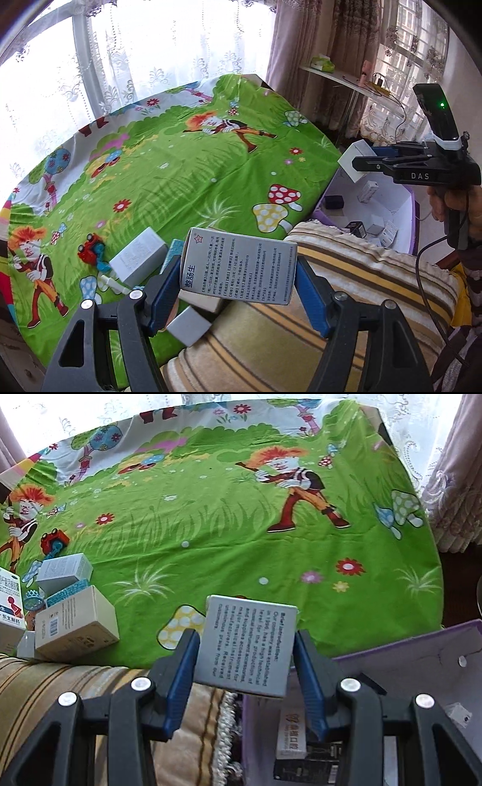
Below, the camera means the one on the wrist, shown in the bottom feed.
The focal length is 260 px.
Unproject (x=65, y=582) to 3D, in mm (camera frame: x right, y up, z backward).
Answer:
(-240, 4, -298)

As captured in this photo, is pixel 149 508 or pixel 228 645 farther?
pixel 149 508

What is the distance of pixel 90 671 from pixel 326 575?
0.921ft

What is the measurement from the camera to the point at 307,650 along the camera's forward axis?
101mm

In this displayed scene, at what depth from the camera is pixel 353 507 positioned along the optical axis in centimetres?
34.9

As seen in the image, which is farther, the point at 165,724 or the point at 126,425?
the point at 126,425

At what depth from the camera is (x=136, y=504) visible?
1.361 feet

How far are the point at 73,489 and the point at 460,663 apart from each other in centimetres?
83.3

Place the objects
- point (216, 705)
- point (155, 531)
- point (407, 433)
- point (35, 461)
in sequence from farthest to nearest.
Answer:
point (407, 433)
point (35, 461)
point (155, 531)
point (216, 705)

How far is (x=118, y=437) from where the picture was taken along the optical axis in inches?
22.05

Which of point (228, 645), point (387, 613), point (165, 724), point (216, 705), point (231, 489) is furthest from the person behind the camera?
point (231, 489)

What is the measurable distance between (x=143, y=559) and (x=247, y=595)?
156 millimetres

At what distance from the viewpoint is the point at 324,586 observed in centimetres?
28.6

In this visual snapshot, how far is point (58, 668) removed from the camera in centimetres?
22.7

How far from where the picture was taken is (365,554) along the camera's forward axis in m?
0.302

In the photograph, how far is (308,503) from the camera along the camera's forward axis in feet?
1.204

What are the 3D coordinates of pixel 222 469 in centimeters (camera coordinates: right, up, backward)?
(-3.5, 22.3, -44.5)

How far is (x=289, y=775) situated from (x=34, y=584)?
1.515ft

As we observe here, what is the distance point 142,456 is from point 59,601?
43.6 cm

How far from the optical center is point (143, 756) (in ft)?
0.174

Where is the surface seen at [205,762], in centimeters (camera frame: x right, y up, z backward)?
(-2.7, -13.2, -16.5)

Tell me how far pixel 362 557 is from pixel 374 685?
16.5 centimetres

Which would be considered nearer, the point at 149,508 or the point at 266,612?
the point at 266,612
